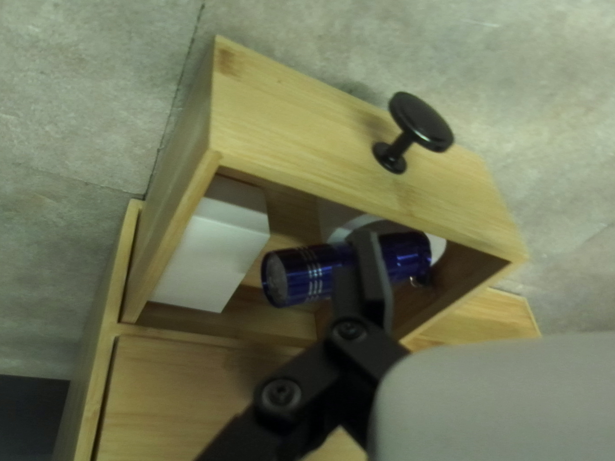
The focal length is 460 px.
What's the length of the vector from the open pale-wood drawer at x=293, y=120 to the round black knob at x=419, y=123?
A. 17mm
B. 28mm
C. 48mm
C

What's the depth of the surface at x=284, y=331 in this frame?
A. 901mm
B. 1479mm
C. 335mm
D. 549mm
C

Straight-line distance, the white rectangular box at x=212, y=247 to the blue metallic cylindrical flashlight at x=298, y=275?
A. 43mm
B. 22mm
A

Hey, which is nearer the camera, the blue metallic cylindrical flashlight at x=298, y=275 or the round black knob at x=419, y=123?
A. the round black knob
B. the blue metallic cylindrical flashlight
A

